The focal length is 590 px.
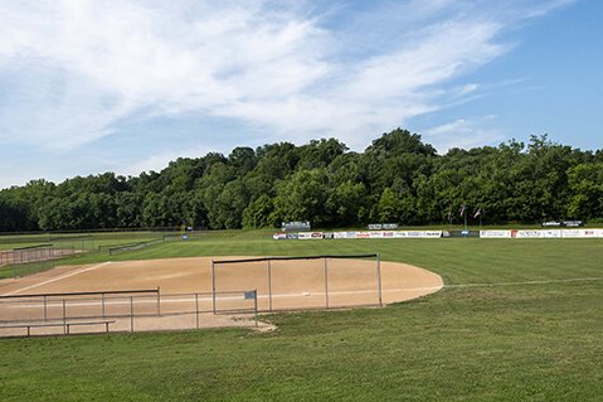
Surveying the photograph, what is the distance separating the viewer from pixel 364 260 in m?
49.2

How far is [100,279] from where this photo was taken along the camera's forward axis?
4090 cm

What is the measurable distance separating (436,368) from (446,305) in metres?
12.9

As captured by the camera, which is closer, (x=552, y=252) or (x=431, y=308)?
(x=431, y=308)

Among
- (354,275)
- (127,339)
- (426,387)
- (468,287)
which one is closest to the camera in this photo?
(426,387)

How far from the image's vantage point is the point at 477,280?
33.3 metres

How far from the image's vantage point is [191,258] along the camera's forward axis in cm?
5540

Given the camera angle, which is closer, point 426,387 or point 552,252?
point 426,387

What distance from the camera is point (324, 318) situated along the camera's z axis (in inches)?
903

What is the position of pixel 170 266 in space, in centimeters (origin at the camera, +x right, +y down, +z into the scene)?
(-1097, 551, 4861)

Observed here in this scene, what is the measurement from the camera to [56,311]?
85.9 ft

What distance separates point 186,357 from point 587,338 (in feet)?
35.0

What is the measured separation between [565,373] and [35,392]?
422 inches

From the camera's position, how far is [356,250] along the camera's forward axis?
59.2m

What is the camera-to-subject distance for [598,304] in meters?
23.3

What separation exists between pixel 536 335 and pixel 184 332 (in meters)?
11.4

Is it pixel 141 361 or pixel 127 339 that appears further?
pixel 127 339

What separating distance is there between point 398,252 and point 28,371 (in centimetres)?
4410

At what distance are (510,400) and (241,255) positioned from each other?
48.8 metres

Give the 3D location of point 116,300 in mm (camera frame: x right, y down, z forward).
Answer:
(-9249, 4983, 28870)

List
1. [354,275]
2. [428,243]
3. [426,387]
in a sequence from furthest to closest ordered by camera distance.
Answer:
[428,243], [354,275], [426,387]

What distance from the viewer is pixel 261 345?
1714cm

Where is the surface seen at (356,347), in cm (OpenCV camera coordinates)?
(148, 395, 1591)
